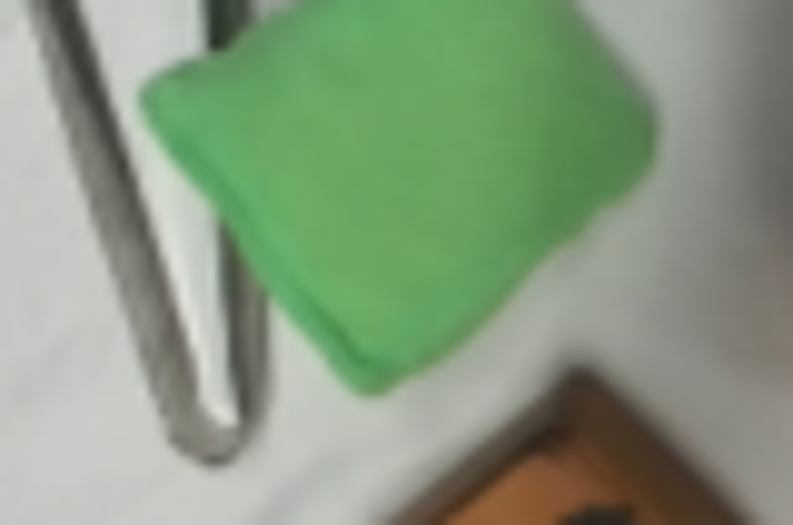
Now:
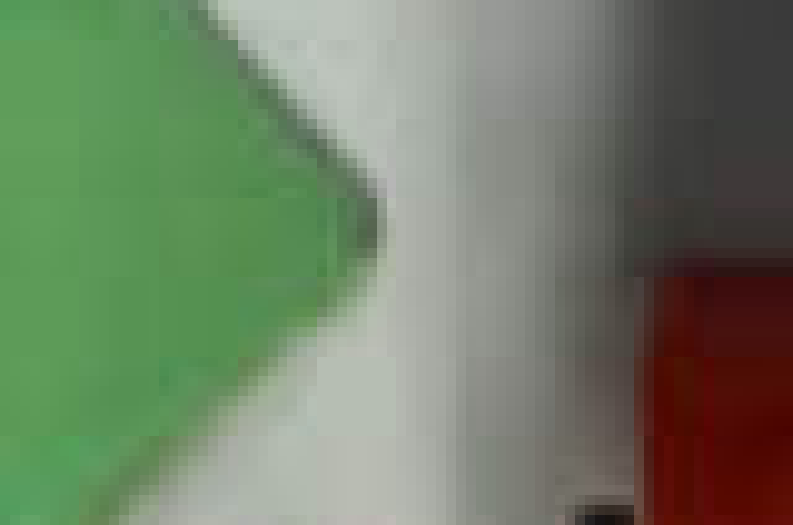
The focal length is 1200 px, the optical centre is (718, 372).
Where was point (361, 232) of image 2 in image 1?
[646, 144]
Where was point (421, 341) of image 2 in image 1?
[679, 215]
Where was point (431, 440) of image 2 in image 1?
[678, 285]
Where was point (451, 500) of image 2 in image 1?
[687, 329]
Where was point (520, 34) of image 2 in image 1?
[768, 5]
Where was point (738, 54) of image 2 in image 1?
out of view
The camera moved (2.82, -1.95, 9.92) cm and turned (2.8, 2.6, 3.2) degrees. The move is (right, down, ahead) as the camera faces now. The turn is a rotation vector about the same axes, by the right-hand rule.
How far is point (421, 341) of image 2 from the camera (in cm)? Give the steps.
Match in image 1: (679, 215)
Lens distortion: small
Without the rotation = (679, 215) rotated by (-2.8, -2.6, -3.2) degrees = (618, 278)
Shift in x = 618 - 421 = 197 px
Pixels from centre = 618 - 718 = -100 px
Depth = (focal length × move right - pixels from centre × move ahead) / shift = (1200 × 2.82 - (-100) × 9.92) / 197 = (3384 - (-992)) / 197 = 4376 / 197 = 22.2 cm
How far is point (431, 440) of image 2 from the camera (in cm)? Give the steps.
Match in image 1: (678, 285)
Lens distortion: small
Without the rotation = (678, 285) rotated by (-2.8, -2.6, -3.2) degrees = (620, 348)
Shift in x = 620 - 431 = 189 px
Pixels from centre = 620 - 718 = -98 px
Depth = (focal length × move right - pixels from centre × move ahead) / shift = (1200 × 2.82 - (-98) × 9.92) / 189 = (3384 - (-972.16)) / 189 = 4356.16 / 189 = 23.0 cm
